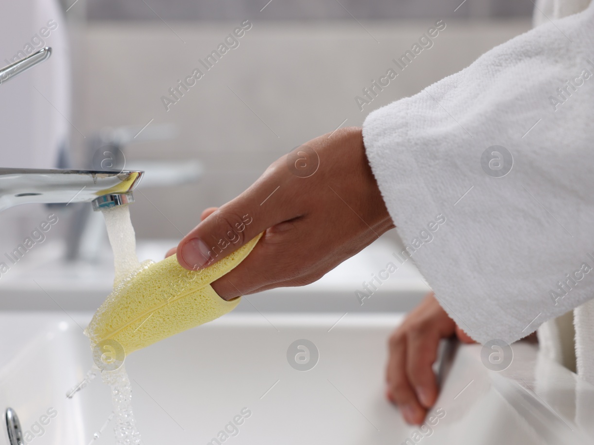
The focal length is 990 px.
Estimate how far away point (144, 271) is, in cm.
47.8
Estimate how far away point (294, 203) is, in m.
0.453
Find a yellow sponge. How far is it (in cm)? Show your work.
Position in the image: (163, 302)
Edge pixels: (87, 335), (260, 236)
Size in pixels = √((260 - 87)² + (335 - 236)²) = 199 px
Physical size ≈ 9.6 cm
Depth = focal length × physical size / size in pixels = 990 × 9.6 / 199 = 47.8 cm
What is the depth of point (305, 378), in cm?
61.1
